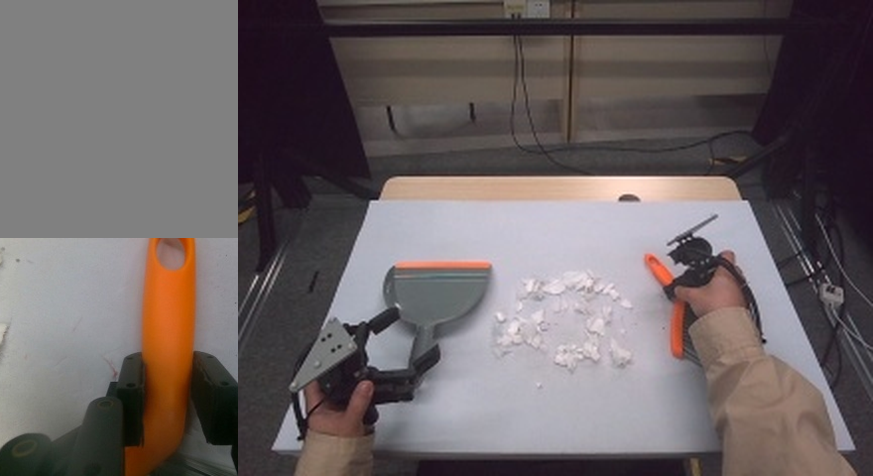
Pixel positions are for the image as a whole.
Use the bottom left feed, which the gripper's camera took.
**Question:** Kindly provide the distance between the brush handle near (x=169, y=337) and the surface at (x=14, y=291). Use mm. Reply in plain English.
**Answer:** The vector from the brush handle near (x=169, y=337) to the surface at (x=14, y=291) has a length of 88 mm.

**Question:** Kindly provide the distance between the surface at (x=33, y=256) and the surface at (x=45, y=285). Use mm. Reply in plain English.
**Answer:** The vector from the surface at (x=33, y=256) to the surface at (x=45, y=285) has a length of 18 mm.

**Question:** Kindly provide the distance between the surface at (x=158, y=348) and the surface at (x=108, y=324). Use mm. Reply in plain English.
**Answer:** The vector from the surface at (x=158, y=348) to the surface at (x=108, y=324) has a length of 39 mm.

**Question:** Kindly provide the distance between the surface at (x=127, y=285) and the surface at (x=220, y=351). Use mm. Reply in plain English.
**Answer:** The vector from the surface at (x=127, y=285) to the surface at (x=220, y=351) has a length of 59 mm.

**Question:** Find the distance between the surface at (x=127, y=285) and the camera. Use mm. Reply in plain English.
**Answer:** From the lens, the surface at (x=127, y=285) is about 113 mm away.

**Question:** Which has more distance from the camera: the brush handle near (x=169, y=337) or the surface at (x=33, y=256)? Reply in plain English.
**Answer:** Between the surface at (x=33, y=256) and the brush handle near (x=169, y=337), the more distant from the lens is the surface at (x=33, y=256).

